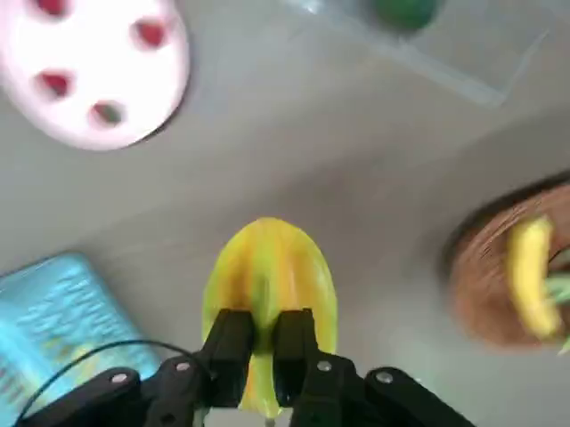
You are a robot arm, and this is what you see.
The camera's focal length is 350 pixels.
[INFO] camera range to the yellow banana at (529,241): 44 centimeters.
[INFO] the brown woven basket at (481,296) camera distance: 52 centimeters.
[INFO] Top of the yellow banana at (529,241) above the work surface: 6 centimeters.
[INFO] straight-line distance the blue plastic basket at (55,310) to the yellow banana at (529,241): 59 centimeters.
